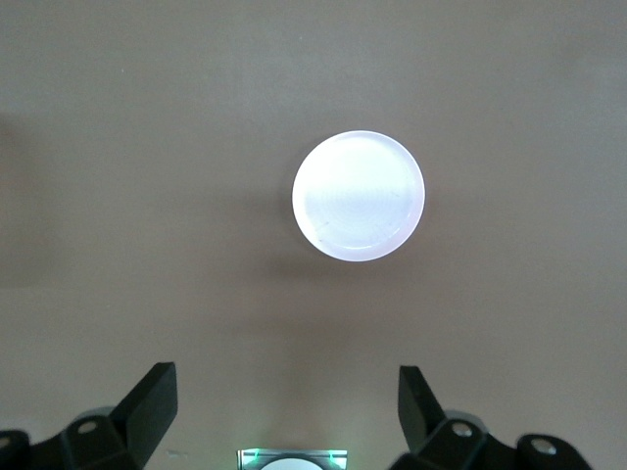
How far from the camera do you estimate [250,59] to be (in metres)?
0.500

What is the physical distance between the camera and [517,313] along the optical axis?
1.971ft

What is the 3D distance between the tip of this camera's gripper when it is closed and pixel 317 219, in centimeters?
39.9

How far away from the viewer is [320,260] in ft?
1.890

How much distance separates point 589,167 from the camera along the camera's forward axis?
53.9 centimetres

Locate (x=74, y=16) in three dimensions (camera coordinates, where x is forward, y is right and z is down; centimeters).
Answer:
(48.5, -31.1, -28.5)

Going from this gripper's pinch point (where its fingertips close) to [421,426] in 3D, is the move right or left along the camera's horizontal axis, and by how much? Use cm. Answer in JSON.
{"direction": "right", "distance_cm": 4.3}

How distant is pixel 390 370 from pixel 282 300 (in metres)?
0.218

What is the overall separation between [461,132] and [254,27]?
1.026 ft

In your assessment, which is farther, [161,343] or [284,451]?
[284,451]

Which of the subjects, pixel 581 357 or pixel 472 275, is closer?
pixel 472 275

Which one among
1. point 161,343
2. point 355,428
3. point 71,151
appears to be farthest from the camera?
point 355,428

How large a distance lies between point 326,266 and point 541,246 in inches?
12.86

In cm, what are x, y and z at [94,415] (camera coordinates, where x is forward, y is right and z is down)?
(11.4, -6.7, 5.4)

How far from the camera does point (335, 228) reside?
55.8cm

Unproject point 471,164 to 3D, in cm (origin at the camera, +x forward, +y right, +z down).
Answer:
(53.7, 22.2, -10.3)

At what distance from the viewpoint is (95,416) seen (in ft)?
0.371

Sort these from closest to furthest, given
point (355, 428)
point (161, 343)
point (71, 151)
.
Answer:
point (71, 151) → point (161, 343) → point (355, 428)

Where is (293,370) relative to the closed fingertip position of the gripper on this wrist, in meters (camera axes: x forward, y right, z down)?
(0.464, -0.026, 0.163)

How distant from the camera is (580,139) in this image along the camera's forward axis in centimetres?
52.9

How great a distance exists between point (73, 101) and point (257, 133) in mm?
253

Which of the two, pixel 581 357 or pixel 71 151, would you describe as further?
pixel 581 357

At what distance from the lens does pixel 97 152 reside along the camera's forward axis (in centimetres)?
53.1

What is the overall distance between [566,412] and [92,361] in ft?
2.665

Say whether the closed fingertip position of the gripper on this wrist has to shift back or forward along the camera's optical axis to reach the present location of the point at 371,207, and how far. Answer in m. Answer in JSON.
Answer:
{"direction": "forward", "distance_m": 0.387}

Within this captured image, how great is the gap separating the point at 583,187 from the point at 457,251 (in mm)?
201

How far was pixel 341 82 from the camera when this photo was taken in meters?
0.508
